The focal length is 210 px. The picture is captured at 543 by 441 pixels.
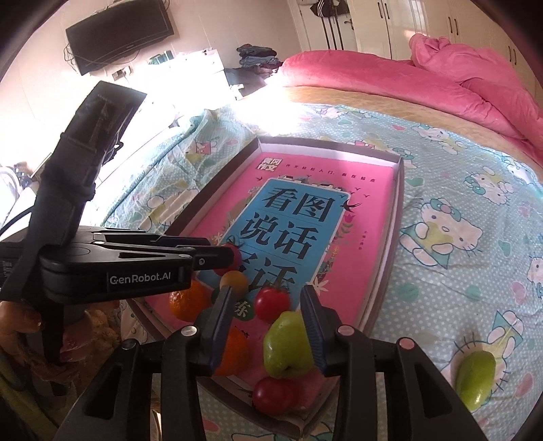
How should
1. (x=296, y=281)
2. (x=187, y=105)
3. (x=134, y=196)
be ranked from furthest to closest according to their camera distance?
(x=187, y=105), (x=134, y=196), (x=296, y=281)

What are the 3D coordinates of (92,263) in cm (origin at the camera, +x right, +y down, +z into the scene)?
(-7.3, 1.1, 6.3)

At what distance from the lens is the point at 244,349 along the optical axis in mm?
134

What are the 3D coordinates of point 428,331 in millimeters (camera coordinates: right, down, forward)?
(136, 80, 125)

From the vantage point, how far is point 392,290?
0.519 ft

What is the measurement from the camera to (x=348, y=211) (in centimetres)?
21.5

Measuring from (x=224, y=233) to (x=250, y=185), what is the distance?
0.085 m

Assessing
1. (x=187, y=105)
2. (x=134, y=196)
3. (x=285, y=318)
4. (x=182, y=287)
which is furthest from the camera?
(x=187, y=105)

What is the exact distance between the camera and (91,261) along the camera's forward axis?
0.207 ft

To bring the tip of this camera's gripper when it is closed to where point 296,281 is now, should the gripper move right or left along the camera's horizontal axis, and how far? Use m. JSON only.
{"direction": "right", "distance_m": 0.023}

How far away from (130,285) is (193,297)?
0.095 meters

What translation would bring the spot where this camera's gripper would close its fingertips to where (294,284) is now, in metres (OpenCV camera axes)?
(0.021, 0.005, 0.051)

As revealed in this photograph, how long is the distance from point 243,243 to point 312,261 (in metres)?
0.076

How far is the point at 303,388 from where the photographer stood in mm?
120

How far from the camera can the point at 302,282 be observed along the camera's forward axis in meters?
0.180

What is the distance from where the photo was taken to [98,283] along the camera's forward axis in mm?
65

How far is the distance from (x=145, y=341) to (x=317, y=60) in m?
0.921

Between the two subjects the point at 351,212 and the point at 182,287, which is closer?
the point at 182,287

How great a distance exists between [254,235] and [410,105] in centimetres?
56.5

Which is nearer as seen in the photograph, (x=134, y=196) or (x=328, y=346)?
(x=328, y=346)

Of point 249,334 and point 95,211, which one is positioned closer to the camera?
point 249,334

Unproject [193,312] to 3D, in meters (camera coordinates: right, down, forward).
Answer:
(-0.065, 0.065, 0.164)

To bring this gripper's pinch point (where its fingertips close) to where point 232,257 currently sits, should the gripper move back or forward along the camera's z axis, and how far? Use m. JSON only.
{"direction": "forward", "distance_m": 0.046}

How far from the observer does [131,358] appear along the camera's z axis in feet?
0.182

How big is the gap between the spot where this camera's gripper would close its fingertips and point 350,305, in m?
0.074

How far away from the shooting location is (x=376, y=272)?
6.52 inches

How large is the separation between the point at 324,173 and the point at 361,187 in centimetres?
5.4
